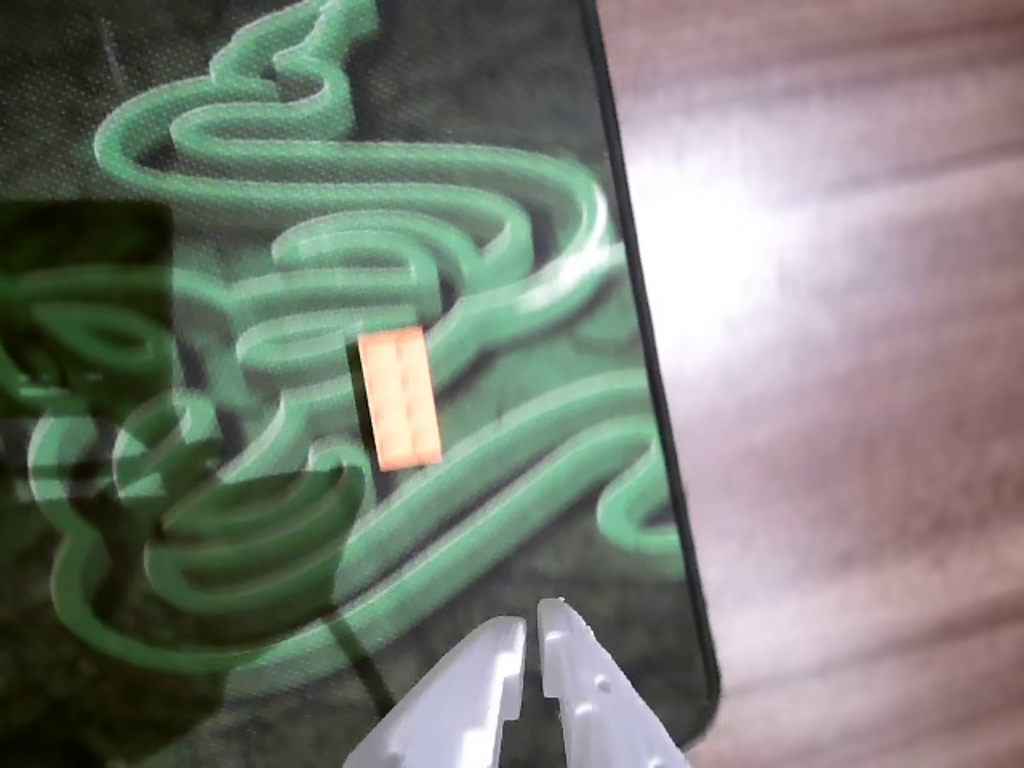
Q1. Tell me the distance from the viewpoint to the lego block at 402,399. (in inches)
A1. 5.7 inches.

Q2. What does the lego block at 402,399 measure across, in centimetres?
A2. 1.6 centimetres.

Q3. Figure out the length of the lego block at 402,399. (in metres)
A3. 0.036 metres.

